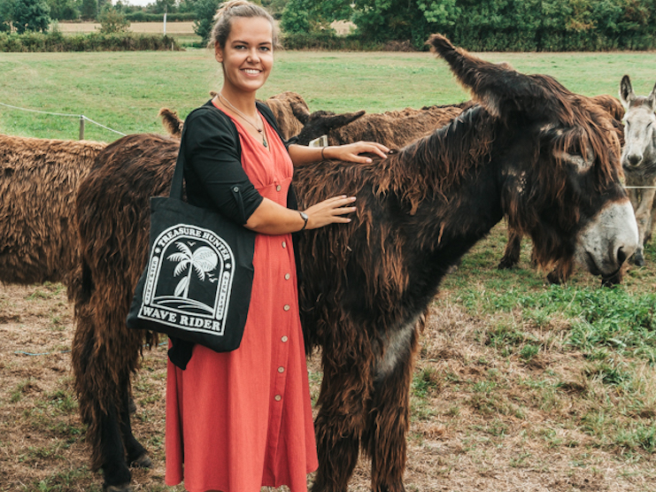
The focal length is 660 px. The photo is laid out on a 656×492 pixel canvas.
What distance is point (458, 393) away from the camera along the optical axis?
16.3 ft

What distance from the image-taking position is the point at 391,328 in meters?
2.95

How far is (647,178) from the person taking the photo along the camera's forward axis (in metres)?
8.79

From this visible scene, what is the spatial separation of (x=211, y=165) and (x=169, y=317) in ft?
1.83

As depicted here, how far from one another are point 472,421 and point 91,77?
31.8m

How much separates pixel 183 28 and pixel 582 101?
68022 mm

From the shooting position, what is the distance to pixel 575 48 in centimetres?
4298

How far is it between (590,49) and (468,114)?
147ft

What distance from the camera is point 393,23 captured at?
158 feet

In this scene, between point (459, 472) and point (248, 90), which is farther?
point (459, 472)

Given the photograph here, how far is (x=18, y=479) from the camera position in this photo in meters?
3.81

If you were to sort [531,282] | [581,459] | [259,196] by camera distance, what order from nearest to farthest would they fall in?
[259,196] < [581,459] < [531,282]

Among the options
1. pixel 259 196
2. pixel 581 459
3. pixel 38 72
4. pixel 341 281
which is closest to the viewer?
pixel 259 196

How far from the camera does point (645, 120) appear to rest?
8.34 m

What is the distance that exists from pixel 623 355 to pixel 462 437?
2.03 metres

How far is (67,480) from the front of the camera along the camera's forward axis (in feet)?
12.5

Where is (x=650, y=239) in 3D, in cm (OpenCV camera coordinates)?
(487, -10, 999)

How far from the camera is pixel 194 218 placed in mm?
2402

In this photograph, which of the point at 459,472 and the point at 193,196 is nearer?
the point at 193,196

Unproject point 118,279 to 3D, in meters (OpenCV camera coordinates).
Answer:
(-1.07, 0.17, 3.35)

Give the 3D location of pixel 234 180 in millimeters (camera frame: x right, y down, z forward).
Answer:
(-332, -230, 2332)

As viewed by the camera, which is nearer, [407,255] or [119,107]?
[407,255]

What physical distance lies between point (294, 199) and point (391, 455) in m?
1.35
